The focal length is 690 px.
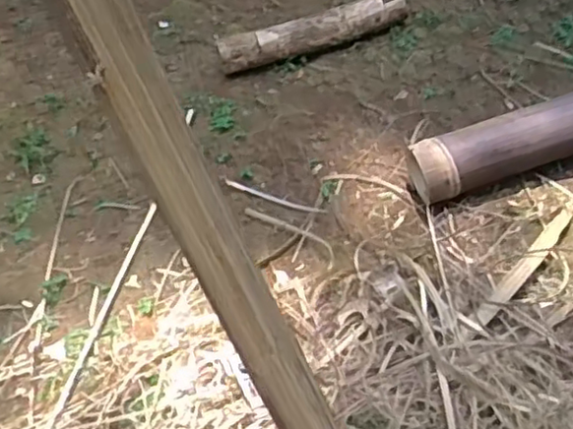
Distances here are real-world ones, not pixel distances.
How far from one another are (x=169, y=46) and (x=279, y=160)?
0.513 metres

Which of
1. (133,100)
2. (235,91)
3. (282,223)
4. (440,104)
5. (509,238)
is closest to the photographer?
(133,100)

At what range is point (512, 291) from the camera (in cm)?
97.7

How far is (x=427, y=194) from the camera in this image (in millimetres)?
1117

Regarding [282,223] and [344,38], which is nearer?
[282,223]

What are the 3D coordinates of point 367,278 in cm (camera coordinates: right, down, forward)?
(11.9, 9.4, 100.9)

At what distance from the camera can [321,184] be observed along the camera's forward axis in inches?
48.20

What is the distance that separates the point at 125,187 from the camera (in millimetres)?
1308

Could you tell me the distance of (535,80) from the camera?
132.9cm

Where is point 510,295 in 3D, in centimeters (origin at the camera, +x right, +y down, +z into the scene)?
(31.8, 11.5, 97.5)

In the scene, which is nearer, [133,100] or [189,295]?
[133,100]

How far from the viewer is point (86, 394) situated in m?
0.984

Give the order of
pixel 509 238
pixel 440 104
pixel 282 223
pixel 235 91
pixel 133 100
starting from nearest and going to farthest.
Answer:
pixel 133 100, pixel 509 238, pixel 282 223, pixel 440 104, pixel 235 91

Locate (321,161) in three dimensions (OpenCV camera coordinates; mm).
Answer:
(65, -98, 1264)

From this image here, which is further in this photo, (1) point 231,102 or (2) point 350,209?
(1) point 231,102

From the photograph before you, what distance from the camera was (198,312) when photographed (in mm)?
1049

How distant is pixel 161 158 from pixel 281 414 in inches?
4.59

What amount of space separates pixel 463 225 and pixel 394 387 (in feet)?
1.056

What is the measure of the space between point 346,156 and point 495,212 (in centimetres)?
29.7

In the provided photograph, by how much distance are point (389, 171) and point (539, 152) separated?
255 millimetres

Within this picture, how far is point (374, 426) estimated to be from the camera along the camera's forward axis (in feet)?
2.882

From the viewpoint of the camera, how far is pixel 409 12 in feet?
5.056

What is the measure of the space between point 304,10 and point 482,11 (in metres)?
0.437
